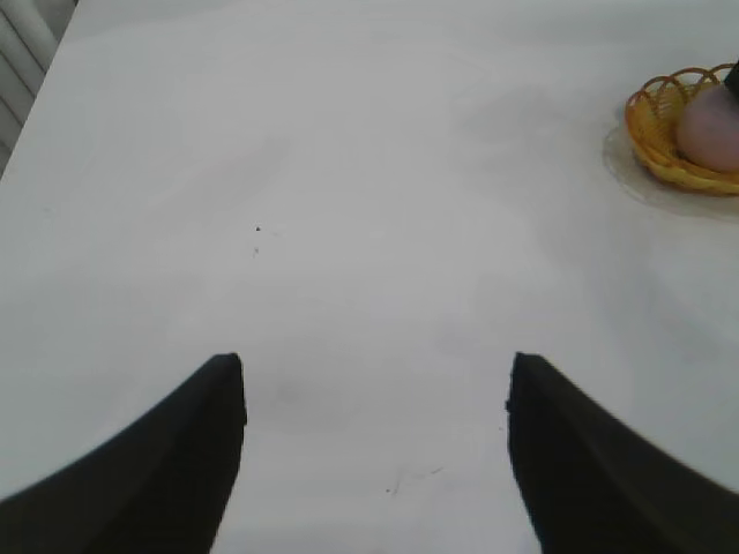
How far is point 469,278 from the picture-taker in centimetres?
29.3

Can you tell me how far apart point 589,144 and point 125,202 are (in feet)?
0.860

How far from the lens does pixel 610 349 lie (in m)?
0.270

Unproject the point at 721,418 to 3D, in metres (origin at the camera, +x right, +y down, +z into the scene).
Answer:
(0.144, 0.065, 0.251)

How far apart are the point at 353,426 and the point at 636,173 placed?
0.694 ft

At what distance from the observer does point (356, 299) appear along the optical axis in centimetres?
28.6

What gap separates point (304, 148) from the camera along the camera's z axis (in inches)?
13.66

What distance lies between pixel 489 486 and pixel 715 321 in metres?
0.135

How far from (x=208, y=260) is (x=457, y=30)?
0.794 feet

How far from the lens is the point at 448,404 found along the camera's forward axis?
255 millimetres

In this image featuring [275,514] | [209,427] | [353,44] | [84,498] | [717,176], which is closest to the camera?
[84,498]

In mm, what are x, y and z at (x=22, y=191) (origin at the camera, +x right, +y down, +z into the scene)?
(-193, -39, 328)

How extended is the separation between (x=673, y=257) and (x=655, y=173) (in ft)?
0.190

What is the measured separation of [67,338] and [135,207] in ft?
0.263

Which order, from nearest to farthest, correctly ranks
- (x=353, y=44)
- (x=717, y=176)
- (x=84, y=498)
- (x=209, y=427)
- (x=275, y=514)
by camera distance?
(x=84, y=498) → (x=209, y=427) → (x=275, y=514) → (x=717, y=176) → (x=353, y=44)

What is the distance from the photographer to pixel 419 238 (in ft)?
1.009

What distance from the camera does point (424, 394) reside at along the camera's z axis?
0.846ft

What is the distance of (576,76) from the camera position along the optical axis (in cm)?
38.5

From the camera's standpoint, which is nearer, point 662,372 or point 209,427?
point 209,427

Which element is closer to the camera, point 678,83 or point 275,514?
point 275,514

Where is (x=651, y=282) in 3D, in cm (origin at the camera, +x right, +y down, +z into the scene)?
(13.3, 1.0, 29.1)

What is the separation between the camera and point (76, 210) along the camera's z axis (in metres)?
0.319

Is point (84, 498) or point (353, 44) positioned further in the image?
point (353, 44)
